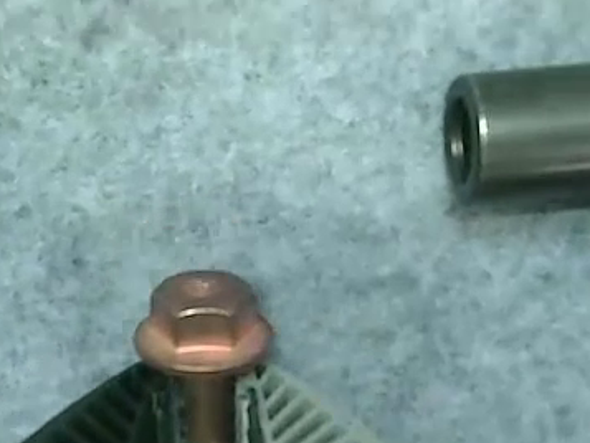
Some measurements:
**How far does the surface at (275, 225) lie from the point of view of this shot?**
Close to 11.6 centimeters.

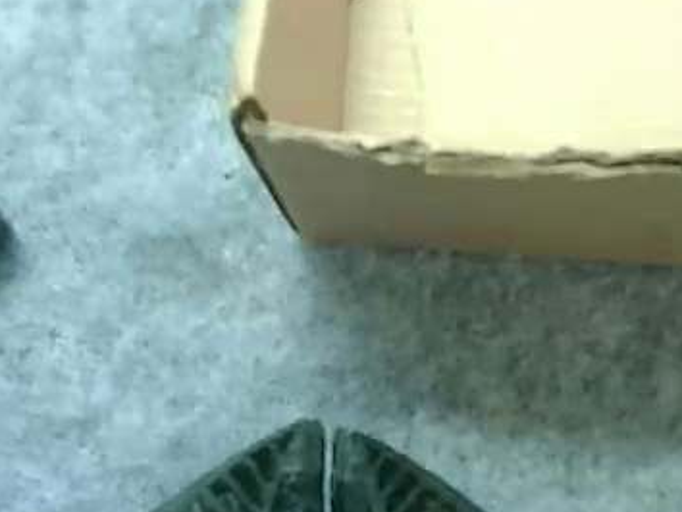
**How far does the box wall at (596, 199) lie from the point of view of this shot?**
Close to 11.6 centimeters.

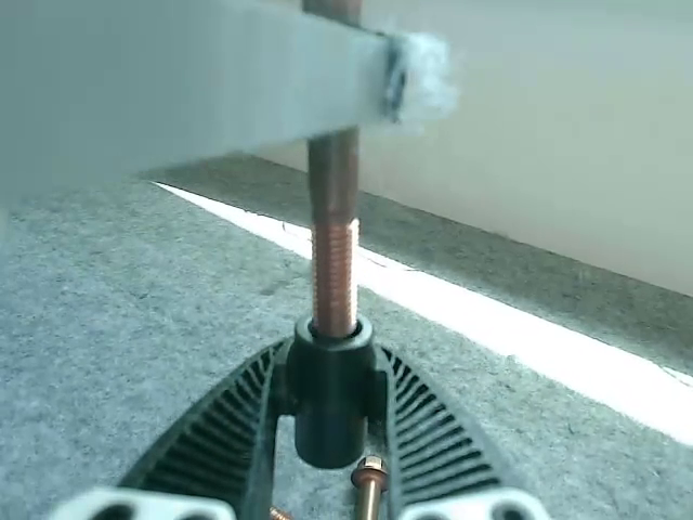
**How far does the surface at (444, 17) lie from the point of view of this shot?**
Close to 45.8 centimeters.

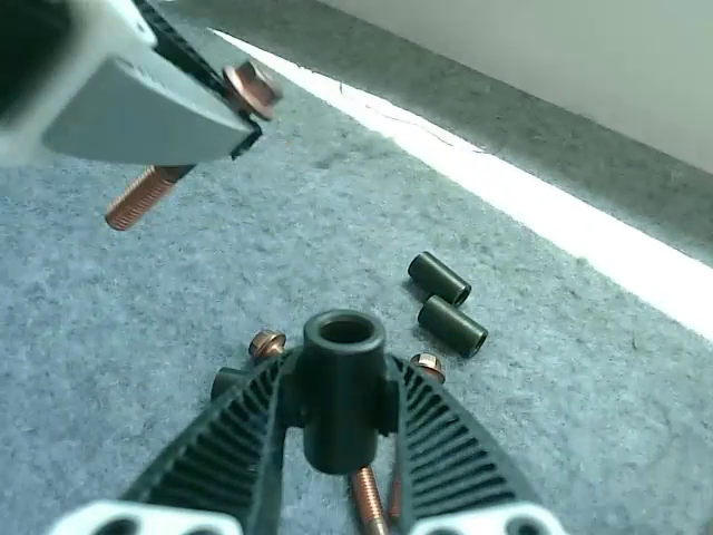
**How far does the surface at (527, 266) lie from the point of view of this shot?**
Close to 31.3 centimeters.

